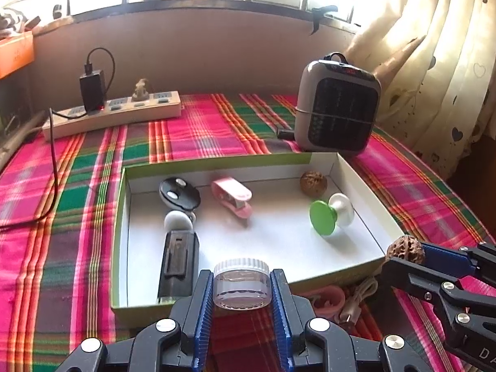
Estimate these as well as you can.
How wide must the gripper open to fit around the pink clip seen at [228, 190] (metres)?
It's about 0.026 m across.
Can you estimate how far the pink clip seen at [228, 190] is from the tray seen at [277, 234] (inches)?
Best guess: 2.3 in.
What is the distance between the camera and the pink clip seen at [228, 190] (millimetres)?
I'd estimate 223 mm.
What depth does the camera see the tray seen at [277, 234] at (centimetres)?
Around 22.3 cm.
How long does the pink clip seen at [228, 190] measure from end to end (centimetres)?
Approximately 4.4 cm.
